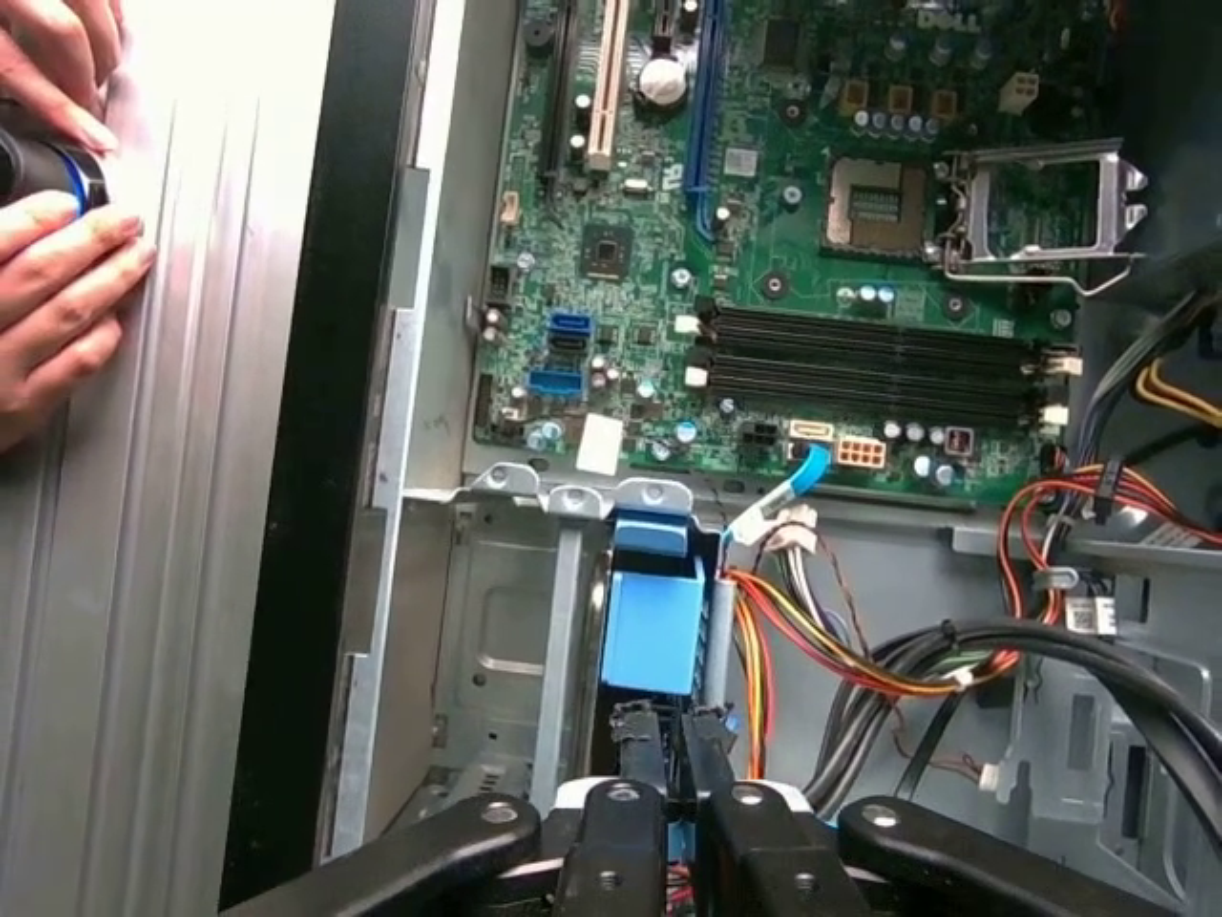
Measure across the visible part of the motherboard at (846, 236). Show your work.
Actual size: about 25.1 cm
Edges: (497, 210), (1125, 258)
Apparent size = sqrt((1125 - 497)^2 + (258 - 210)^2) = 630 px
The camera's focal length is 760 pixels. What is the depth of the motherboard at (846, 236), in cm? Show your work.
Depth = focal length * actual size / apparent size = 760 * 25.1 / 630 = 30.3 cm
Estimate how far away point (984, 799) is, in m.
0.32
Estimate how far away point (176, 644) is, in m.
0.34
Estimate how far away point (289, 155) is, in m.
0.35
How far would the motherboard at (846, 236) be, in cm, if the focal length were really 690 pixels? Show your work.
Depth = focal length * actual size / apparent size = 690 * 25.1 / 630 = 27.5 cm
